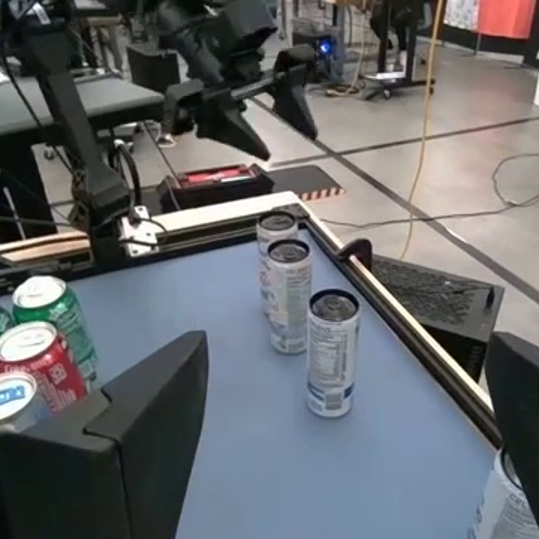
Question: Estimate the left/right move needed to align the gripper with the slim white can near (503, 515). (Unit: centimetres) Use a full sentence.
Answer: The side offset from the fingertips to the slim white can near (503, 515) works out to 13.8 cm to the right.

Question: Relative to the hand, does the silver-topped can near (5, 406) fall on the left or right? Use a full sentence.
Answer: Relative to the gripper, the silver-topped can near (5, 406) is on the left.

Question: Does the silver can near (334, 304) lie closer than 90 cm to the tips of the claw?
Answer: Yep

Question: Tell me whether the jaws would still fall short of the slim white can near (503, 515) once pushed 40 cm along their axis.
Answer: Nope

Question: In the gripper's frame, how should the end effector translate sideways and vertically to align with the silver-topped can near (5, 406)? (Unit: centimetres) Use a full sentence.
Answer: Aligning the claw with the silver-topped can near (5, 406) in the gripper's frame takes 25.0 cm to the left and 17.6 cm down.

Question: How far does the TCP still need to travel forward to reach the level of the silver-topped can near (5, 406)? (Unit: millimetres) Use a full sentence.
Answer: Only counting the approach direction, the silver-topped can near (5, 406) is forward of the fingertip plane by 217 mm.

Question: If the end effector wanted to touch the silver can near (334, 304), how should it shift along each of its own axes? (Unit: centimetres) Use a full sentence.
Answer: Using the gripper's own axes, the move from the fingertips to the silver can near (334, 304) is 1.5 cm to the right, 16.4 cm down and 38.2 cm forward.

